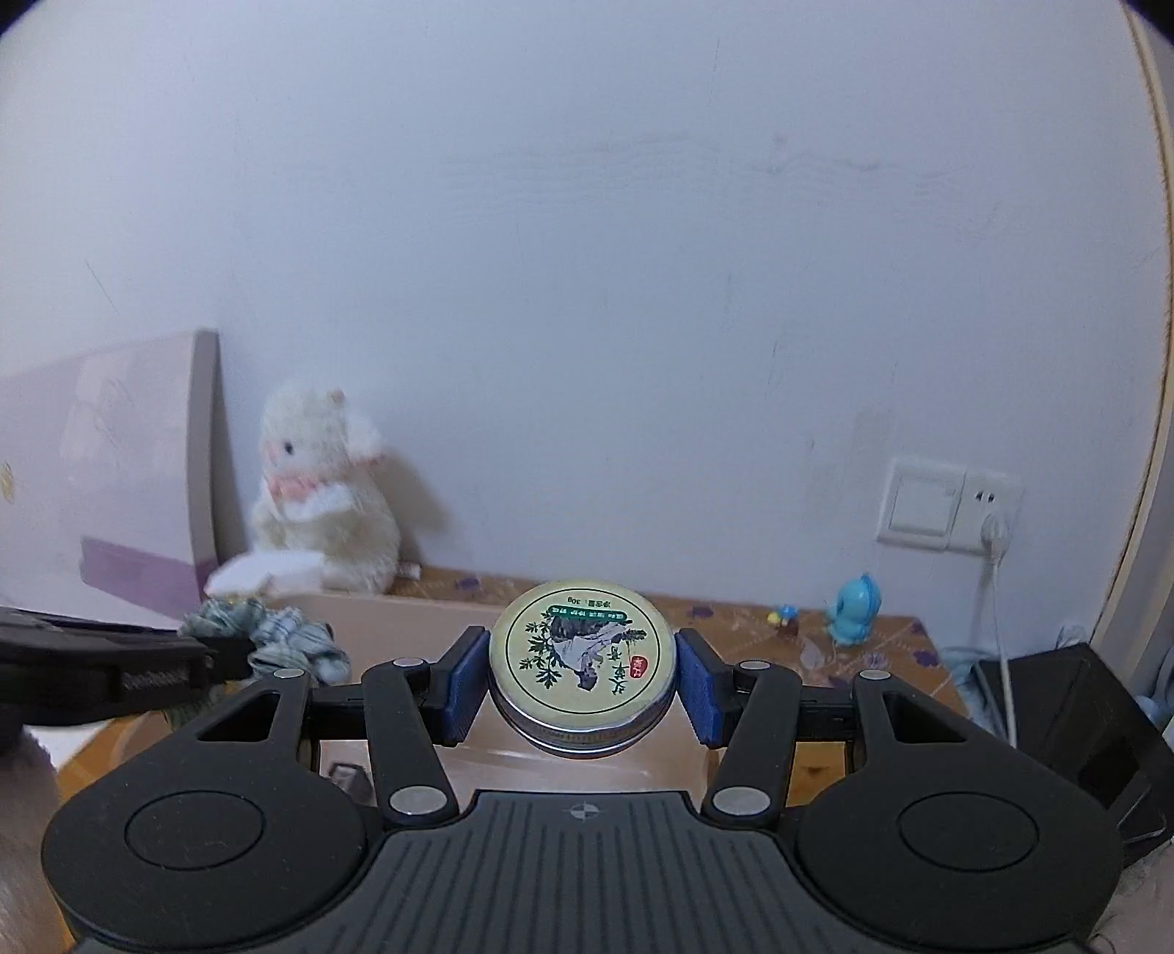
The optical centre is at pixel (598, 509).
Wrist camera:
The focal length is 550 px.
Assuming the axes x right, y up, z backward, what is the location of the white plush lamb in inches relative to the camera? (-9.9, 0.5, -18.8)
What is the position of the tiny figurine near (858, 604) in inches, measured from the camera along the axes x right, y up, z backward? (10.3, -3.4, -18.9)
